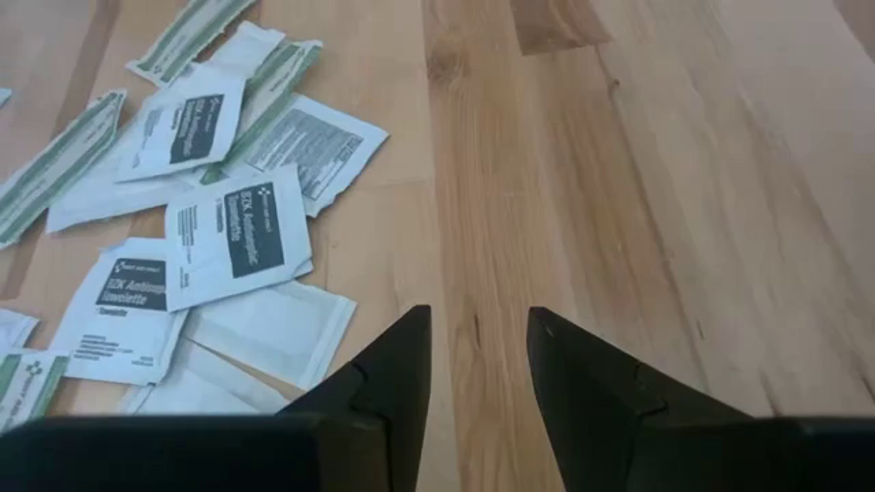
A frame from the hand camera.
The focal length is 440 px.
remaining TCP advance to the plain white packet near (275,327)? 0.041 m
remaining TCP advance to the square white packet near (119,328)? 0.047 m
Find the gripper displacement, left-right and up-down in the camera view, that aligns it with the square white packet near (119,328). left by 0.132 m, down by 0.032 m
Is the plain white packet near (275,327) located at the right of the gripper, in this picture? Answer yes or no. no
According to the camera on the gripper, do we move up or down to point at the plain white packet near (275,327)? down
